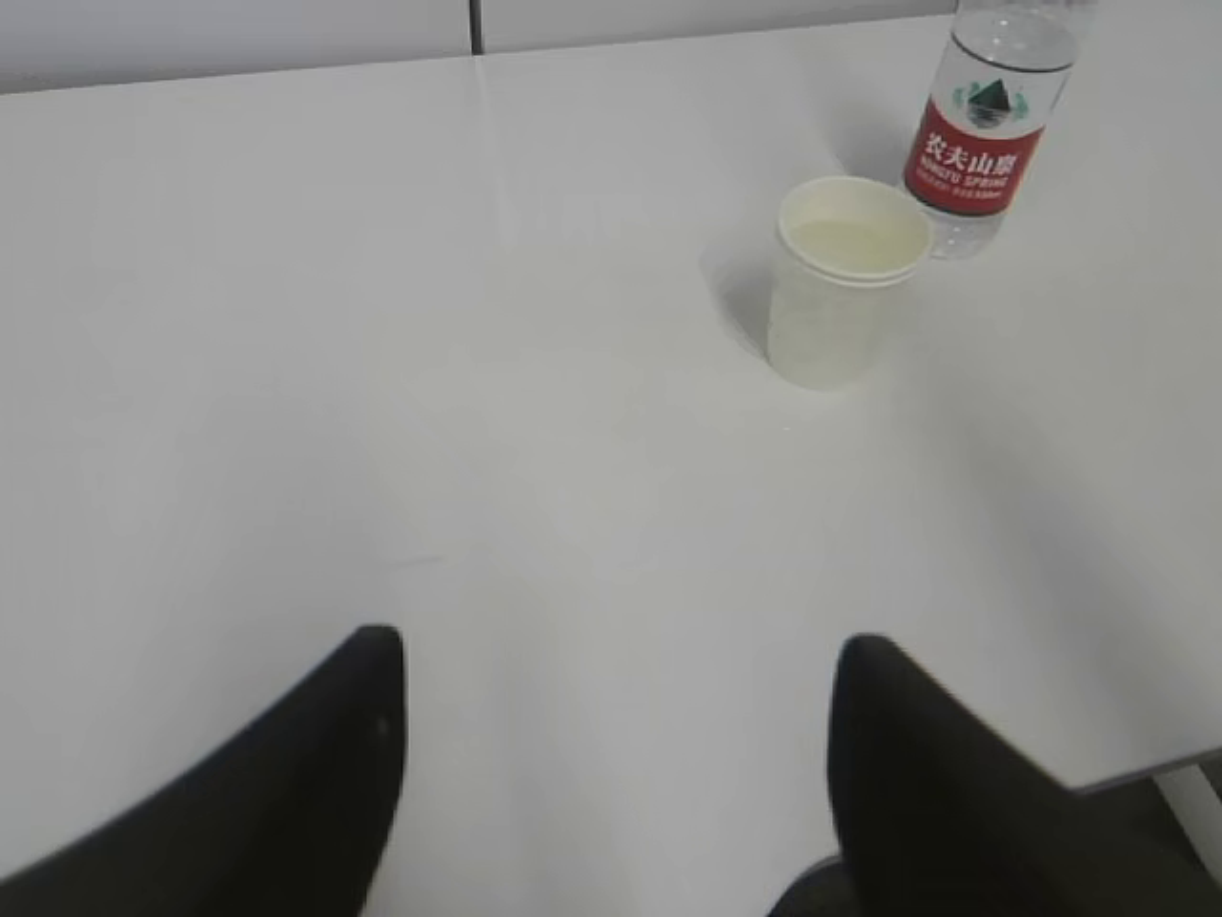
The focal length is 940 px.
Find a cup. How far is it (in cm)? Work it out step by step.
Location: (854, 237)
Endpoints: (841, 385), (859, 178)
Span in pixels = √((859 − 841)² + (385 − 178)²) = 208 px
Physical span ≈ 10.0 cm
Depth = focal length × physical span / span in pixels = 940 × 10.0 / 208 = 45.2 cm
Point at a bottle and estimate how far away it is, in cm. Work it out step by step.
Location: (1012, 52)
Endpoints: (929, 99), (1039, 136)
Span in pixels = √((1039 − 929)² + (136 − 99)²) = 116 px
Physical span ≈ 6.0 cm
Depth = focal length × physical span / span in pixels = 940 × 6.0 / 116 = 48.6 cm
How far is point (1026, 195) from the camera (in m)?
0.586
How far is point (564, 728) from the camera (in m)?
0.357
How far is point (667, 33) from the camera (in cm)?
70.8
